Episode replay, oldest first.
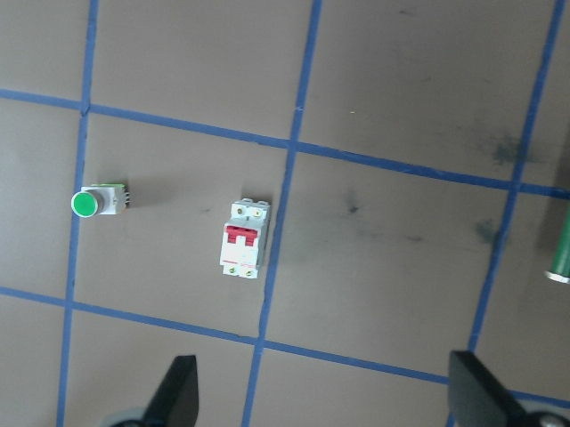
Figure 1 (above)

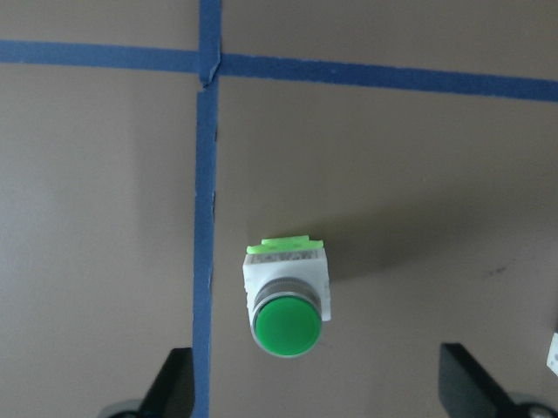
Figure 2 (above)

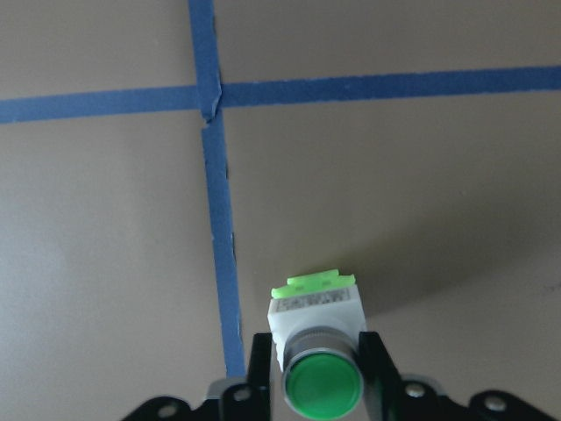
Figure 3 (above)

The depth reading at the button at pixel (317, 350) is 13.4 cm.
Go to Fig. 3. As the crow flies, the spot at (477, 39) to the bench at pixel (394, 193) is 7.0 cm.
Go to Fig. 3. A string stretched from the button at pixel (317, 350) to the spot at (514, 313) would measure 11.2 cm.
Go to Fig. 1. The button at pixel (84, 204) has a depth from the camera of 41.9 cm.
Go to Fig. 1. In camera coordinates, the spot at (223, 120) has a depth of 45.6 cm.
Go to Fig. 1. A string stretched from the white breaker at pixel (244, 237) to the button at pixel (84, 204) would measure 16.8 cm.
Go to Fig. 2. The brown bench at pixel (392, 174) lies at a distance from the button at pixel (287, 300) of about 8.9 cm.
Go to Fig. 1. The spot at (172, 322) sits 50.0 cm from the camera.
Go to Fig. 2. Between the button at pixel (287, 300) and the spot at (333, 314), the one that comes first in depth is the button at pixel (287, 300).
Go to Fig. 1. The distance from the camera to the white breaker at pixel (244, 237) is 40.9 cm.
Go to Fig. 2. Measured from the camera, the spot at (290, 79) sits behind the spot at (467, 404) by 6.7 cm.
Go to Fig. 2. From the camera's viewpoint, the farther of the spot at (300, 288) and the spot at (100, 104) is the spot at (100, 104).
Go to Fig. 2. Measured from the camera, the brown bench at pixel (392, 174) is 19.9 cm away.
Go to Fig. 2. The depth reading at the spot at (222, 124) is 19.4 cm.
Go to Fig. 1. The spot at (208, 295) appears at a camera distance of 49.0 cm.
